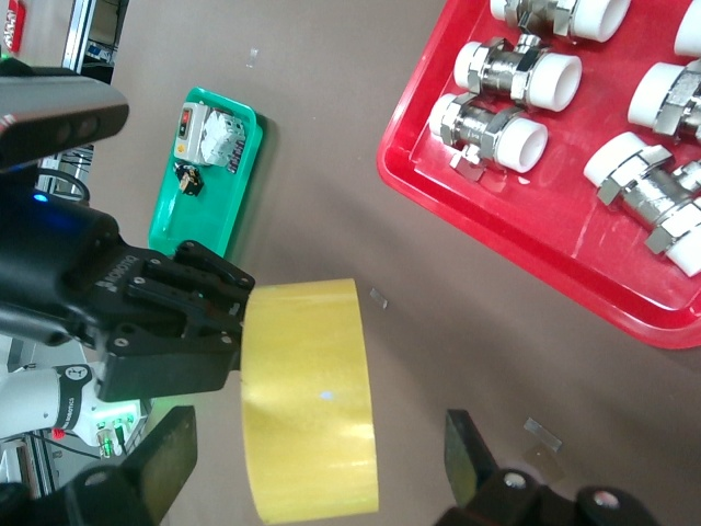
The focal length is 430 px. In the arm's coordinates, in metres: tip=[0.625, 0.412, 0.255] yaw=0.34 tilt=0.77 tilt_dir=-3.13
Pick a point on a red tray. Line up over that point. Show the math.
Red tray: pixel (541, 218)
Spot straight below the gripper: (325, 419)
Gap right in the image ~ 0.005 m
Gap up in the image ~ 0.118 m
Image right, in the arm's axes = (cos(yaw), sin(yaw)) = (cos(0.34), sin(0.34)) = (0.943, 0.333)
Image up, in the arm's axes = (-sin(yaw), cos(yaw)) = (-0.333, 0.943)
Move = gap right * image right + gap up * image up = 0.005 * (0.943, 0.333) + 0.118 * (-0.333, 0.943) = (-0.035, 0.113) m
New position = tip + move = (0.625, 0.412) + (-0.035, 0.113) = (0.590, 0.525) m
Length of the move = sqrt((-0.035)**2 + 0.113**2) = 0.118 m
Lined up before the move (within 0.02 m)? 0.118 >= 0.02, so no
